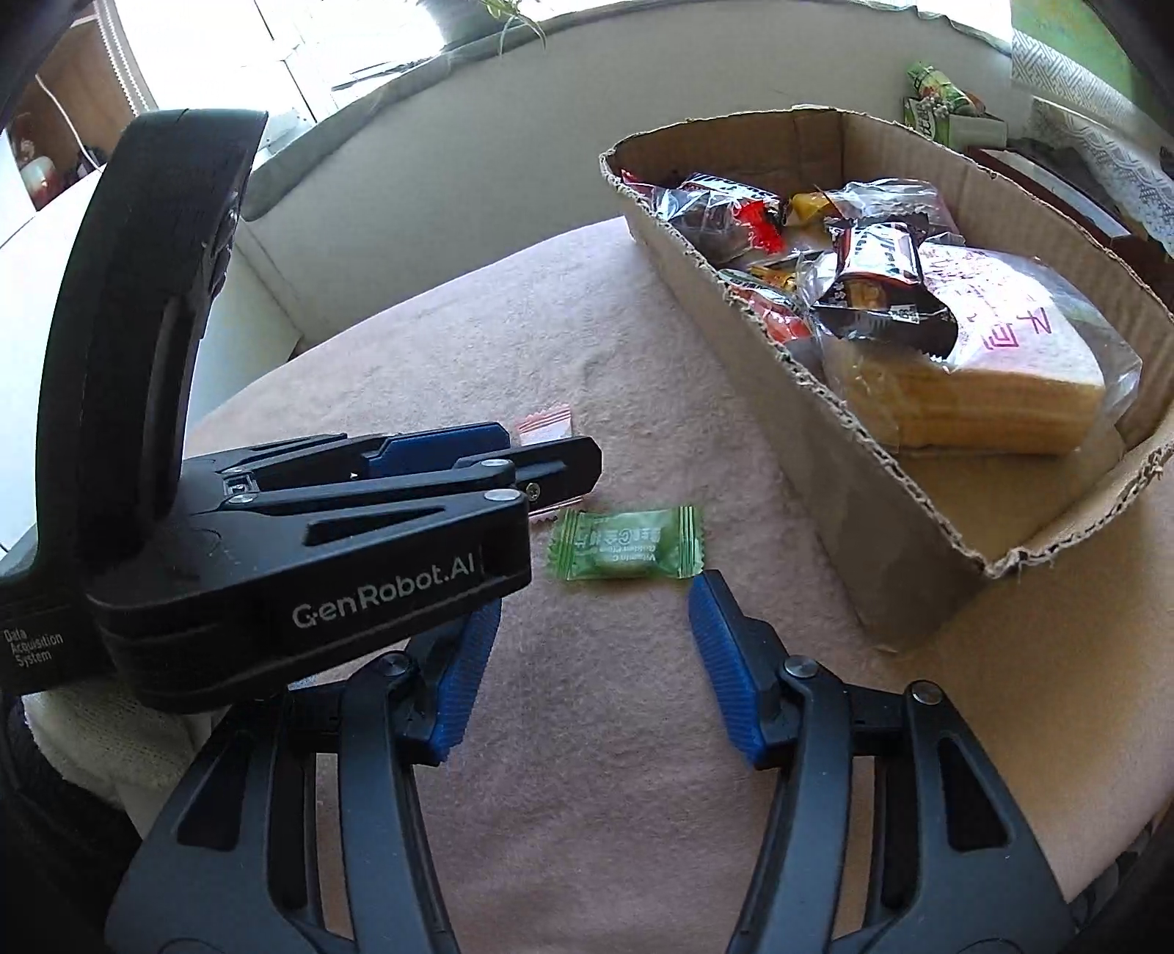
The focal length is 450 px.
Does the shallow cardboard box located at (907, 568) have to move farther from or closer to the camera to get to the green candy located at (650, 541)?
farther
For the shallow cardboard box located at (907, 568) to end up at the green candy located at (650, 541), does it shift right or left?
left
